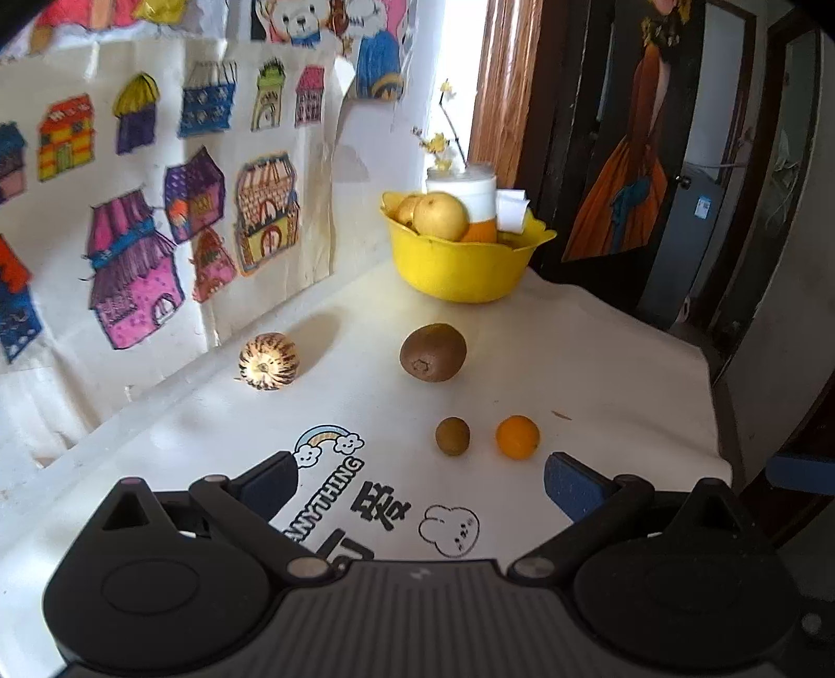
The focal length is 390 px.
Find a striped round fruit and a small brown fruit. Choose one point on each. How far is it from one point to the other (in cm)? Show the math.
Striped round fruit: at (267, 360), depth ≈ 30.1 cm
Small brown fruit: at (453, 436), depth ≈ 28.7 cm
Gap across the image ≈ 16.0 cm
Depth gap = 30.1 - 28.7 = 1.4 cm
Straight-line distance = √(gap across the image² + depth gap²) = √(16.0² + 1.4²) = 16.1 cm
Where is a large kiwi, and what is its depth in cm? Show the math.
Pixel: (432, 352)
Edges: (413, 376), (455, 329)
Apparent size = √((455 - 413)² + (376 - 329)²) = 63 px
Real size ≈ 5.7 cm
Distance = focal length × real size / apparent size = 390 × 5.7 / 63 = 35.3 cm
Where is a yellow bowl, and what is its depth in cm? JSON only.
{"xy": [460, 269], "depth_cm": 41.1}
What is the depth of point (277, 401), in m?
0.317
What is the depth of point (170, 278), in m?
0.246
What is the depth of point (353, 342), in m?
0.391
